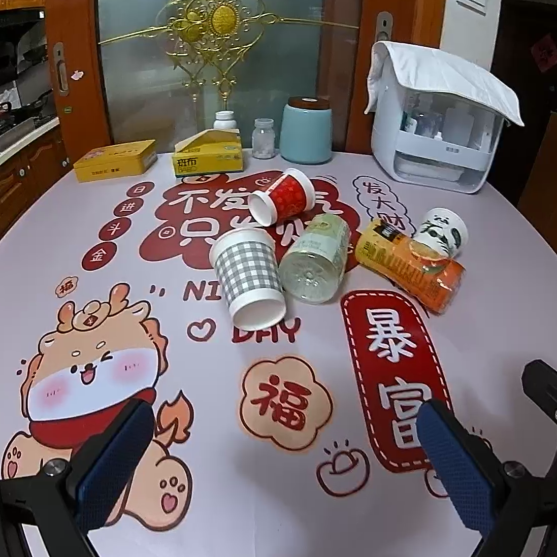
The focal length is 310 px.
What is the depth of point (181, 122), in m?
0.64
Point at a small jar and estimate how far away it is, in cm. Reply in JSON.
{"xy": [265, 132], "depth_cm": 57.4}
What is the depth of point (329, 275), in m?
0.31
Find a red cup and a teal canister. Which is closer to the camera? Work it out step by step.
Red cup: at (290, 197), depth ≈ 41.0 cm
Teal canister: at (307, 117), depth ≈ 52.2 cm
Depths: 41.0 < 52.2
Closer: red cup
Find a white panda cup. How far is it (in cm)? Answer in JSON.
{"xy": [443, 231], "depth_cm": 35.6}
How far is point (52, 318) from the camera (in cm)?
31.1
